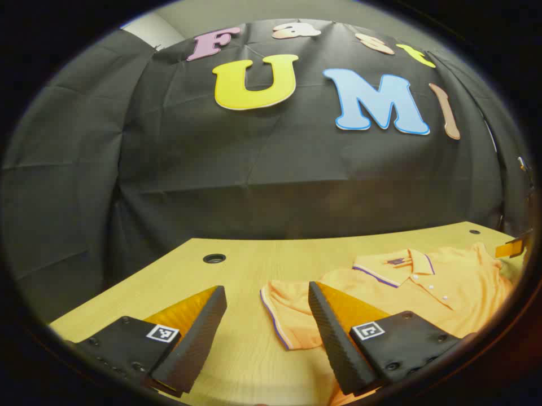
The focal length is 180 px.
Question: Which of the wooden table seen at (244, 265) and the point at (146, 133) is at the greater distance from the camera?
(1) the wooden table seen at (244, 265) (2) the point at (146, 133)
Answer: 2

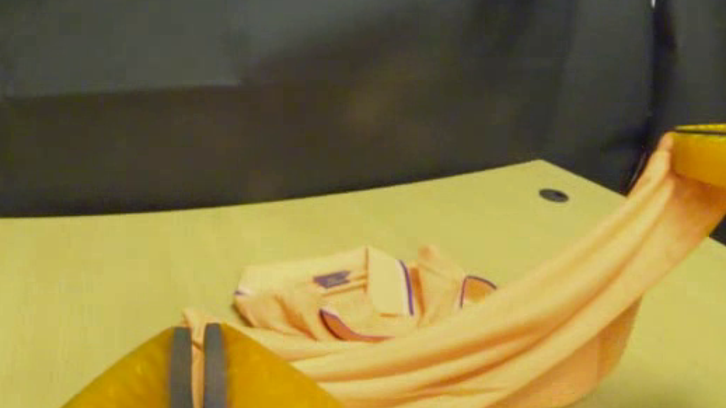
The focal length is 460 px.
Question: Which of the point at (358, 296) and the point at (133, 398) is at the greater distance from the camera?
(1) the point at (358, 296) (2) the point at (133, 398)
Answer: 1

